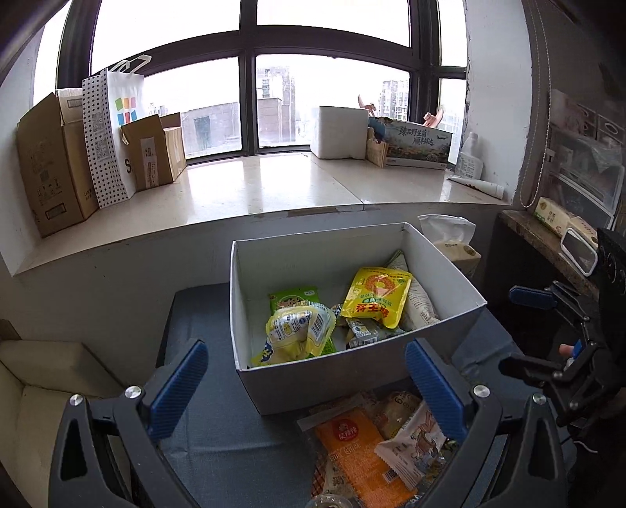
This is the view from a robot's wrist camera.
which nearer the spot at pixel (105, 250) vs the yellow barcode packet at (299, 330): The yellow barcode packet at (299, 330)
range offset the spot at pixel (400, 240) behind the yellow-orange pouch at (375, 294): 73 mm
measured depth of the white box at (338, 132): 665 mm
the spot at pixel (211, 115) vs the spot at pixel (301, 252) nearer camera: The spot at pixel (301, 252)
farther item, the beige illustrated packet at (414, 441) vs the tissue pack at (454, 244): The tissue pack
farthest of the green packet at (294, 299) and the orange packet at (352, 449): The green packet
